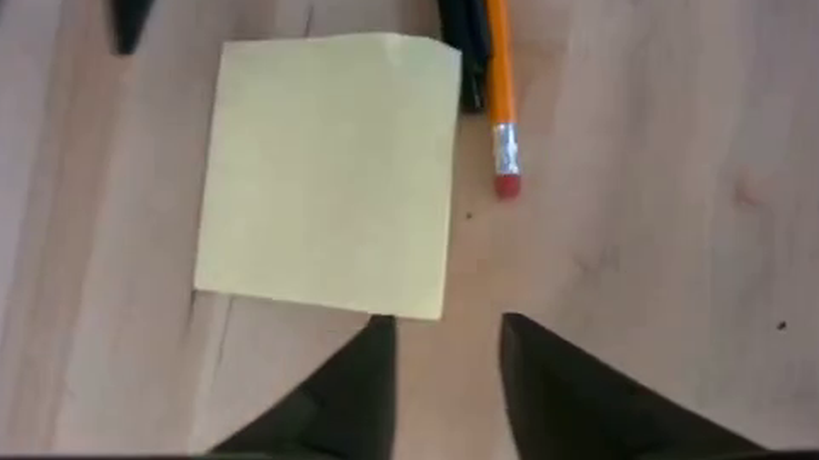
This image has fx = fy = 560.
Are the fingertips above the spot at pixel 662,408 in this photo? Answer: Yes.
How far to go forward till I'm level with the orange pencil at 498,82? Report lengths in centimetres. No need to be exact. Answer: Around 6 centimetres forward.
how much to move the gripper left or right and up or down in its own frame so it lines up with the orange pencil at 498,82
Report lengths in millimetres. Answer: To center the orange pencil at 498,82 on the tool axis, the gripper moves 15 millimetres to the right and 46 millimetres up.
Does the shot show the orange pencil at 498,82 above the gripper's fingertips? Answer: Yes.
